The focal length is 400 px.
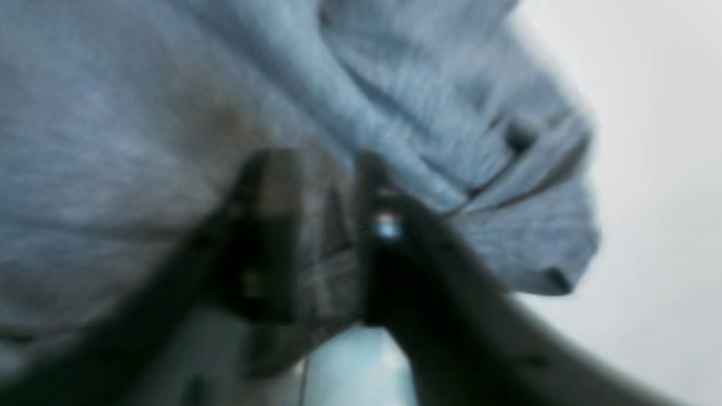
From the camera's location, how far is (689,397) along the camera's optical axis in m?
0.220

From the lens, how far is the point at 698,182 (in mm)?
208

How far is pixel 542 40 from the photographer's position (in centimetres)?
18.6

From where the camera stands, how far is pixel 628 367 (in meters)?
0.210

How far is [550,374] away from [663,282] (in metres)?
0.197

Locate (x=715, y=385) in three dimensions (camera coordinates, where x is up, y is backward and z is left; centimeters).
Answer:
(-9.5, -22.3, -18.4)

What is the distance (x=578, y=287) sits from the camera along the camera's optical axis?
200mm

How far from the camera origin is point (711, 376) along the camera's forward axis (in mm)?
221

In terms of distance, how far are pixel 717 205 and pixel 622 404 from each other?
0.212 metres

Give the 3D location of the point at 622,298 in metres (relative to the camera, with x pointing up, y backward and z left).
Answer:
(-0.047, -0.206, -0.126)

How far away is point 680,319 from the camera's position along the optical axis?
0.701 feet

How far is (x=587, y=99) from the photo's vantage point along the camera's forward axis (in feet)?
0.633

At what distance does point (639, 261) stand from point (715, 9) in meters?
0.123

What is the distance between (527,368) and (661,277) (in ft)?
0.645

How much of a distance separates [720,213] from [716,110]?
5.0 centimetres

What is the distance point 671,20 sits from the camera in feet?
0.657

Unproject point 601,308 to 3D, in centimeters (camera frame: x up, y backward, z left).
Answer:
(-5.1, -20.4, -11.5)
